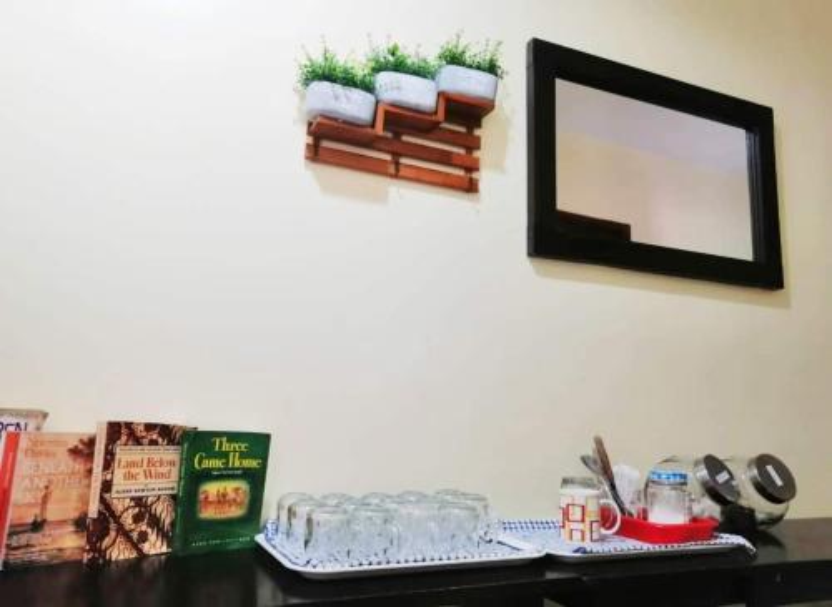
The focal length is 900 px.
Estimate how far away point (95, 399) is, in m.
1.306
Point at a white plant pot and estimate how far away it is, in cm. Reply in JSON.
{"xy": [340, 103], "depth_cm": 145.4}
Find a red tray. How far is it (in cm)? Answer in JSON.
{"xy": [668, 531], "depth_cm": 137.8}
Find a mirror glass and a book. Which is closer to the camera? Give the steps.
Mirror glass: pixel (651, 173), depth ~ 184.9 cm
Book: pixel (133, 491), depth ~ 123.6 cm
Depths: 123.6 < 184.9
Closer: book
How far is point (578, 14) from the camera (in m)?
1.798
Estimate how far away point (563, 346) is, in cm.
165.2
